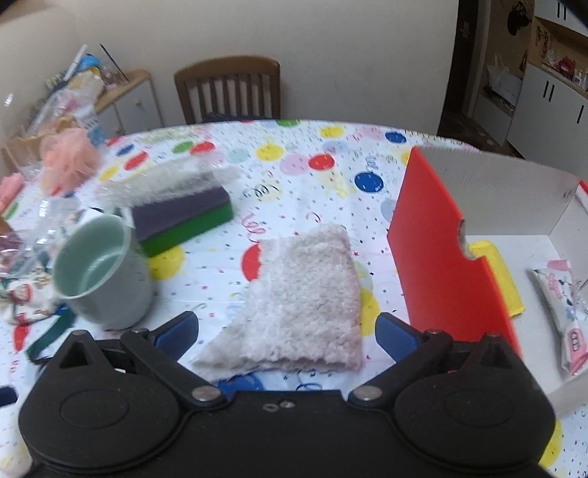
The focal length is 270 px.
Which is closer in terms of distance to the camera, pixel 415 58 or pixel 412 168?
pixel 412 168

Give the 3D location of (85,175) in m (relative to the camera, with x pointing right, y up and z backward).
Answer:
(-0.381, 0.141, -0.396)

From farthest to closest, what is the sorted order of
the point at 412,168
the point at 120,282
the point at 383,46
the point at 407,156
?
the point at 383,46
the point at 407,156
the point at 412,168
the point at 120,282

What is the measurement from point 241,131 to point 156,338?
1.406 ft

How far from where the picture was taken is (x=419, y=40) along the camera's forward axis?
2.511 feet

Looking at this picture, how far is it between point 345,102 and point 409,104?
29.5cm

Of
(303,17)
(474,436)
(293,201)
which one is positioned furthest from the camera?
(303,17)

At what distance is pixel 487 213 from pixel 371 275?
15.8cm

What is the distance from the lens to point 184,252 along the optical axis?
10.82 inches

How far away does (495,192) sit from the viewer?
224 mm

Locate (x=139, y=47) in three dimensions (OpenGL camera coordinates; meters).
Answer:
(-0.638, 0.868, -0.794)

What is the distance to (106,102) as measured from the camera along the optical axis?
69.0 cm

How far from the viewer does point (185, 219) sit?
10.52 inches

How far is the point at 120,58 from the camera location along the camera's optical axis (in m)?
0.814

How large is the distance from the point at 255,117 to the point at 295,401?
1.117 m

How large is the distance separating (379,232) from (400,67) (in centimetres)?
101.7

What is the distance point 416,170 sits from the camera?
193mm

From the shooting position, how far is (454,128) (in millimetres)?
2082

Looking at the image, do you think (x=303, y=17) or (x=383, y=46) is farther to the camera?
(x=383, y=46)

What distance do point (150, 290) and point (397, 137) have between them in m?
0.434

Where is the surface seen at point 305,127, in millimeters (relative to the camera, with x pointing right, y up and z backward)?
(28, 214, -443)

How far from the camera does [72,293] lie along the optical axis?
190mm

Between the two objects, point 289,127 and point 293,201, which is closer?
point 293,201
